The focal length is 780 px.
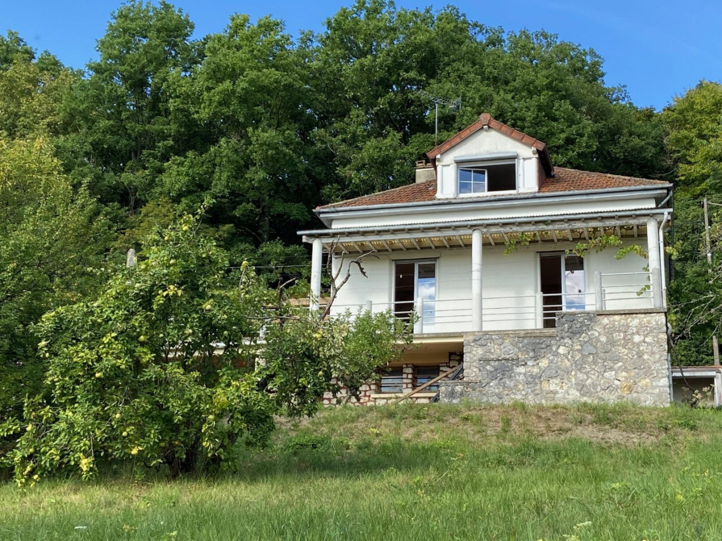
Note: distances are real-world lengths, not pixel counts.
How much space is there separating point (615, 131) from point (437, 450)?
1109 inches

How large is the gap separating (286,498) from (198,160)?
26.3 metres

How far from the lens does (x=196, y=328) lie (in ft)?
34.4

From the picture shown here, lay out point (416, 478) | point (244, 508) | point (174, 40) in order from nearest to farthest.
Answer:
point (244, 508)
point (416, 478)
point (174, 40)

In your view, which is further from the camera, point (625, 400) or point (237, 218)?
point (237, 218)

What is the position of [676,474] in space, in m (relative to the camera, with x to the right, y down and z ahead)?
(3.75, 2.43, 9.30)

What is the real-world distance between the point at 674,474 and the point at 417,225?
1175cm

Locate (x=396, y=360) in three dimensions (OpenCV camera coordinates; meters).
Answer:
(0.97, 2.48, 21.42)

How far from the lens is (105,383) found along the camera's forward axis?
10.2 metres

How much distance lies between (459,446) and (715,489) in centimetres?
552

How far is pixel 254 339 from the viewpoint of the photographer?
11383 millimetres

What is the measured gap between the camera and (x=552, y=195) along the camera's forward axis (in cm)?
2145

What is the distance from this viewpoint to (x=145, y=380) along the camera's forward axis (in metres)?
10.2

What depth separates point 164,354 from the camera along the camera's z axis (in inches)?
434

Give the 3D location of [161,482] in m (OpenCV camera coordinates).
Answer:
(-2.67, 2.83, 10.43)

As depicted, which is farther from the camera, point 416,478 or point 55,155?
point 55,155

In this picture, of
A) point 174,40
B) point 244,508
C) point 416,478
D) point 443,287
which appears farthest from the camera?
point 174,40

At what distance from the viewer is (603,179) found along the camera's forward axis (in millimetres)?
22531

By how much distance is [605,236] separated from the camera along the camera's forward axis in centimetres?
1995

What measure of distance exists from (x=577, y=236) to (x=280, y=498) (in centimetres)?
1454

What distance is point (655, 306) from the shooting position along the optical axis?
58.1ft

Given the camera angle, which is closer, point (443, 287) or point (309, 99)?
point (443, 287)

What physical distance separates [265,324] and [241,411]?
6.09 feet
